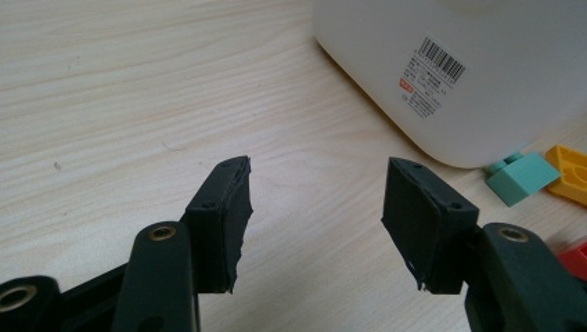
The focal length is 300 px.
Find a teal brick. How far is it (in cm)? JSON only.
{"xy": [522, 179], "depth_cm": 16.4}
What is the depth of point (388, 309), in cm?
13.2
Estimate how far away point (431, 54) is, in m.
0.142
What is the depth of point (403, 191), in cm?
9.1
